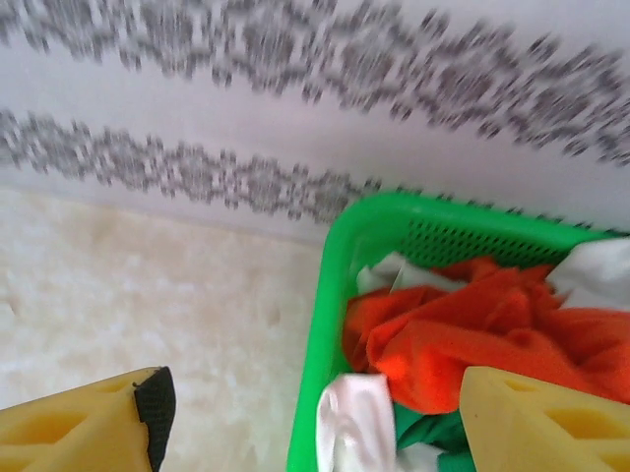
(1) Depth estimate for the spot at (134,321), please.
Solution: I'd say 13.1 in.
(2) Estimate the camera's range to the orange-red t-shirt at (473,334).
Solution: Roughly 7.8 in from the viewpoint.
(3) camera to the green basket at (324,295) distance pls
Solution: I'd say 10.2 in.
(4) I want to know how far the spot at (445,198) is from the camera.
Solution: Its depth is about 12.4 in.
(5) Quick one: depth of the spot at (246,410)?
Solution: It's 12.1 in away.
(6) What is the depth value of the spot at (525,451)?
Solution: Around 2.6 in.
(7) So is the spot at (264,330) further from the camera than 9 in, would you say?
Solution: Yes.
